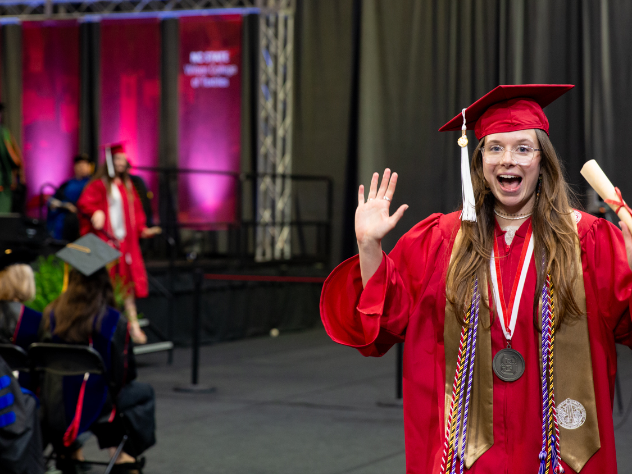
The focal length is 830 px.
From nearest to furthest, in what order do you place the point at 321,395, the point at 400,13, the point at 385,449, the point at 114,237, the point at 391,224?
the point at 391,224 < the point at 385,449 < the point at 321,395 < the point at 114,237 < the point at 400,13

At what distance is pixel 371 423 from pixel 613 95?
5383mm

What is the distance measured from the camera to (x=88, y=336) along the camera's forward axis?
389 cm

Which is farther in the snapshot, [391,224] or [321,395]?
[321,395]

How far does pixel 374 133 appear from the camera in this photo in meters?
11.0

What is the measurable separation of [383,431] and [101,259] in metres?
2.07

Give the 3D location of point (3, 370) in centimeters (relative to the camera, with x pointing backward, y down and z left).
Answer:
(-330, 53, 124)

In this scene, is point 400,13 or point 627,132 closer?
point 627,132

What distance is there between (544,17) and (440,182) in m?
2.32

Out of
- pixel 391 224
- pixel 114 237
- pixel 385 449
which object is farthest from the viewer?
pixel 114 237

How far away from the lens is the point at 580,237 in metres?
1.83

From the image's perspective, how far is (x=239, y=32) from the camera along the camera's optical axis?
37.6 ft

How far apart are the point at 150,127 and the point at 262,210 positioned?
9.29ft

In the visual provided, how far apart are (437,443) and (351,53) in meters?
9.86

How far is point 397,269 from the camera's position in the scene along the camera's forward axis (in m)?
1.92

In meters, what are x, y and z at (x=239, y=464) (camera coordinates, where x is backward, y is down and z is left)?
(-4.36, 1.19, 0.40)

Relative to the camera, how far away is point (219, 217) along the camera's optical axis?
11594 millimetres

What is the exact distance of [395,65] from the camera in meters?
10.7

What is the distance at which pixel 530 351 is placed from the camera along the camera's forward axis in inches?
69.4

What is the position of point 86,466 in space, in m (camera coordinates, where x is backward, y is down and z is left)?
(-4.25, 1.17, 1.17)

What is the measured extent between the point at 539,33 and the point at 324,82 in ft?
11.0

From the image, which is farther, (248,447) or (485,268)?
(248,447)

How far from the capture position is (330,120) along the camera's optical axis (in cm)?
1155
